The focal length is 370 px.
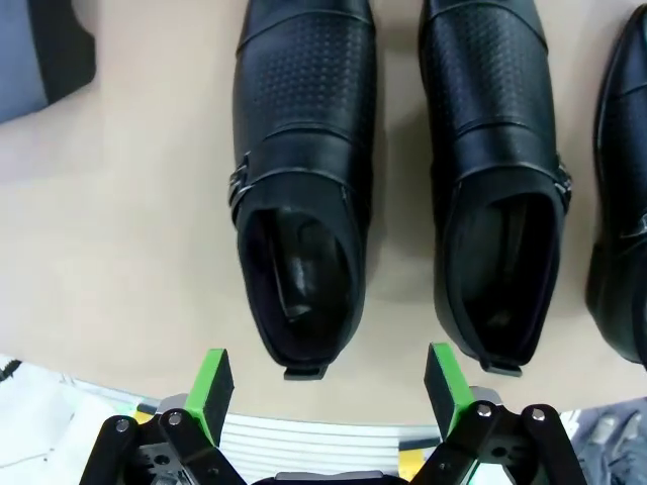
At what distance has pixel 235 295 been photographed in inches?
12.06

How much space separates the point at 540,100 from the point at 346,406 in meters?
0.314

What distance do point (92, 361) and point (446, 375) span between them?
0.432 m

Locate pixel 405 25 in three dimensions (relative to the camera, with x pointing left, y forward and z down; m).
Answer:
(-0.052, 0.204, -0.145)

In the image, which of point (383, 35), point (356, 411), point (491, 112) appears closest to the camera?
point (491, 112)

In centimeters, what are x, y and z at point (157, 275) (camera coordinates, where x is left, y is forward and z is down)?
(15.2, 30.9, 2.3)

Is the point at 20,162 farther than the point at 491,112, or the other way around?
the point at 20,162

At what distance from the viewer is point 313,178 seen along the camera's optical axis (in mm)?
161

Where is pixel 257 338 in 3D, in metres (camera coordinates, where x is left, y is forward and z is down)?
(0.061, 0.322, 0.081)

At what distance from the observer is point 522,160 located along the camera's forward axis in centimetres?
14.7

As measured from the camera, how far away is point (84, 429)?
557 mm

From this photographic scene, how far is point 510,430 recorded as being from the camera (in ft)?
0.292

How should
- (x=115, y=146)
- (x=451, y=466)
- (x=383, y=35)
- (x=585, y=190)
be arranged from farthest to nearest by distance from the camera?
1. (x=115, y=146)
2. (x=585, y=190)
3. (x=383, y=35)
4. (x=451, y=466)

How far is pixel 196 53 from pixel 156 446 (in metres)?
0.246

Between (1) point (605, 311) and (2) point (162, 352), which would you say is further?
(2) point (162, 352)

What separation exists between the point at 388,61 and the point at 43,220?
0.358m

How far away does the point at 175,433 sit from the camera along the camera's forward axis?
8.6 cm

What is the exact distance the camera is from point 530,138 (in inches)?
5.99

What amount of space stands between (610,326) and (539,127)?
0.176 meters

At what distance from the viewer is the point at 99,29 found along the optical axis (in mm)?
221

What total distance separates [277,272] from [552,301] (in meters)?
0.231

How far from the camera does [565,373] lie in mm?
302

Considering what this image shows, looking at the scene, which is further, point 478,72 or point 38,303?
point 38,303
